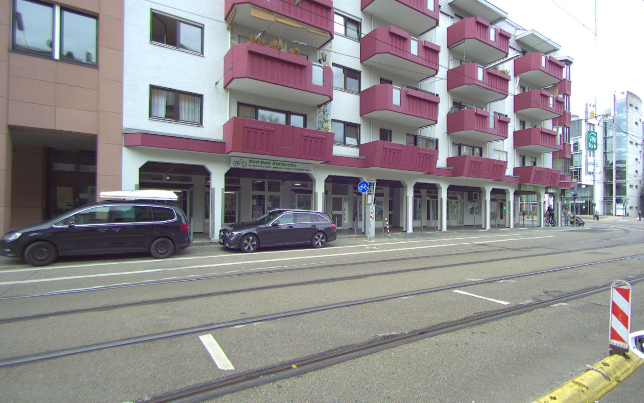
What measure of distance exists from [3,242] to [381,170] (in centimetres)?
1559

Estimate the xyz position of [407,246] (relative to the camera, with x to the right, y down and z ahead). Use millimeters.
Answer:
(3146, 1546, 12561)

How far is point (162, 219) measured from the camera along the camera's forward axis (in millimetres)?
10274

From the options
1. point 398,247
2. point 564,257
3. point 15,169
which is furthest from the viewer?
point 15,169

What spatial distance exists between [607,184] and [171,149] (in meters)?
91.4

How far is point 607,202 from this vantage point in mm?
72235

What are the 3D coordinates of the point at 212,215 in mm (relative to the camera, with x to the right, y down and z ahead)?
(-4614, 441, 13656)

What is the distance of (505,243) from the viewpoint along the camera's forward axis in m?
13.7

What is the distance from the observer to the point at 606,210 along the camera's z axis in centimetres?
7231

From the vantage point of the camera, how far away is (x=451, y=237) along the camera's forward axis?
1621 centimetres

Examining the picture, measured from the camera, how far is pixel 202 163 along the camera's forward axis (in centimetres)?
1347

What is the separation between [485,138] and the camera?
24.0 m

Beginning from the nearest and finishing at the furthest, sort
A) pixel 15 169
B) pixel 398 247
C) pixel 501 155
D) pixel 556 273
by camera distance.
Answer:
pixel 556 273 < pixel 398 247 < pixel 15 169 < pixel 501 155

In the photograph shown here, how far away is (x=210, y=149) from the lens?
518 inches

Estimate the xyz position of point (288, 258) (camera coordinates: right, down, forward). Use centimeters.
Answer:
(-103, 150, 954)

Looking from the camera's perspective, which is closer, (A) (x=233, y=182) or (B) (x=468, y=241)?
(B) (x=468, y=241)

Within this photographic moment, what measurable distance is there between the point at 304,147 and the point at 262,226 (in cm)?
433

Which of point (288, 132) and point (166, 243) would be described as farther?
point (288, 132)

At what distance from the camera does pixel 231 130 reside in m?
12.7

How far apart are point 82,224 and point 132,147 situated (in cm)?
383

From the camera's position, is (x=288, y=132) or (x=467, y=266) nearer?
(x=467, y=266)

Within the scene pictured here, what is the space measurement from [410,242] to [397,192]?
11.6 m

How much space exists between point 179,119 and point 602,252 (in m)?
15.9
